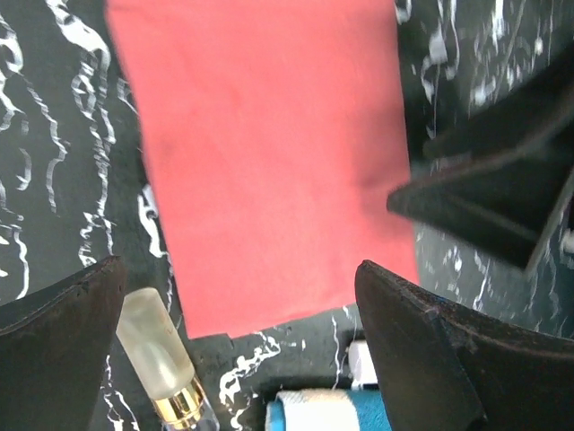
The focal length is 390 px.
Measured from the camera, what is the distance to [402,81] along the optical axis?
0.948ft

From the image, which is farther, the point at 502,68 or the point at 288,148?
the point at 502,68

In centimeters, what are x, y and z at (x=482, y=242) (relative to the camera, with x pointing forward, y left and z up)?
(21.3, -10.1, -1.4)

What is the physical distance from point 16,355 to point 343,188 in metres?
0.23

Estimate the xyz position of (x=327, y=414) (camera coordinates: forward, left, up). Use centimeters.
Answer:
(28.6, -2.9, -14.6)

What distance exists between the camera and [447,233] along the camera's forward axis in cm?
22.4

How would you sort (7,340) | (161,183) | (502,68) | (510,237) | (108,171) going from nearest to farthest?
(7,340), (510,237), (161,183), (108,171), (502,68)

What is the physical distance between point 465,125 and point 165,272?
22.8 cm

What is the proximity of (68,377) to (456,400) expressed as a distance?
3.67 inches

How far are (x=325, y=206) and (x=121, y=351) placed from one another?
0.604 feet

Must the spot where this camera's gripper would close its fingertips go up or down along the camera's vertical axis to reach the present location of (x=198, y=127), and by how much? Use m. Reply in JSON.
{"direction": "up", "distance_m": 0.074}

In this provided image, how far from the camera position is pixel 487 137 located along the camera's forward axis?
263 millimetres

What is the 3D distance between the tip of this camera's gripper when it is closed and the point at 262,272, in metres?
0.12

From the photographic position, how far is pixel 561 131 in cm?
16.9

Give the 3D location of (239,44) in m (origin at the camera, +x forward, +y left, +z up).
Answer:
(0.236, 0.029, 0.105)

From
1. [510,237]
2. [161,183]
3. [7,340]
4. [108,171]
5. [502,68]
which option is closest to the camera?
[7,340]

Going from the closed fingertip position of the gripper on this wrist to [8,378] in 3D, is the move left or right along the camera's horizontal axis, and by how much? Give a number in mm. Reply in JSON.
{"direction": "left", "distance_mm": 36}

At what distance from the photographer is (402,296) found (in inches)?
4.30

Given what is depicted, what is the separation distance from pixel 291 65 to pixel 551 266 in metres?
0.27

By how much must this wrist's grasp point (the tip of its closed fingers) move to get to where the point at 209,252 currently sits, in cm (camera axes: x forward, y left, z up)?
(10.6, 3.3, -0.6)

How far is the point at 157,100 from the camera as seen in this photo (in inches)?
8.89

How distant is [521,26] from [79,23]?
1.021ft

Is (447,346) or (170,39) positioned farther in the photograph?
(170,39)

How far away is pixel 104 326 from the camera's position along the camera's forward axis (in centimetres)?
12.2

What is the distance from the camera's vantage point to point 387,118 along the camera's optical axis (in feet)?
0.89

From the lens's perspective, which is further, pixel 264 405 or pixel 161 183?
pixel 264 405

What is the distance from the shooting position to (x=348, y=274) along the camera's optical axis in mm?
287
